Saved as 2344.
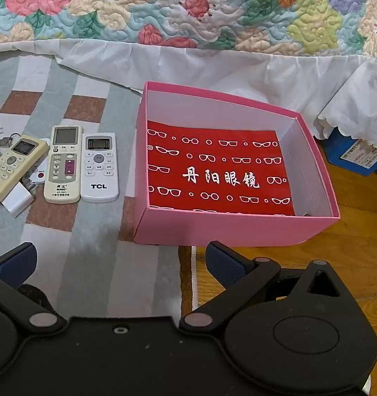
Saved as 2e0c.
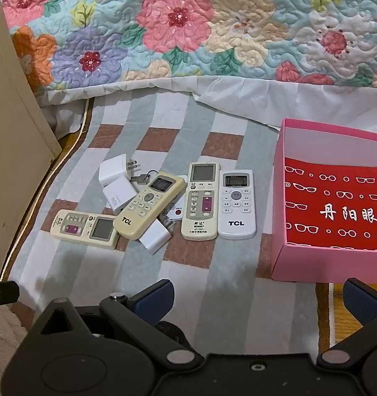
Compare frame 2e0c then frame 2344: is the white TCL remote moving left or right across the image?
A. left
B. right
A
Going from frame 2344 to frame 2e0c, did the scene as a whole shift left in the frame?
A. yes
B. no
B
